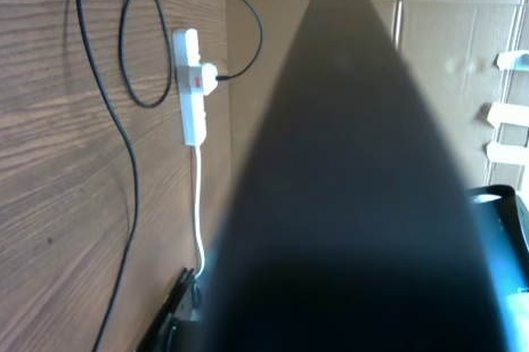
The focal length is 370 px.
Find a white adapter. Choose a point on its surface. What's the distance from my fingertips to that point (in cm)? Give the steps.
Where the fingertips would meet: at (306, 285), depth ≈ 9.5 cm
White adapter: at (196, 74), depth ≈ 62.6 cm
Forward = object depth - fingertip depth = 62.6 - 9.5 = 53.1 cm
Right of the fingertips ≈ -19.1 cm
Down from the fingertips ≈ -16.9 cm
Distance = √(forward² + right² + down²) = √(53.1² + (-19.1)² + (-16.9)²) = 58.9 cm
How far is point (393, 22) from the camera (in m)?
0.956
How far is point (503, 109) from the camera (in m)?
1.018
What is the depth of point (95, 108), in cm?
40.6
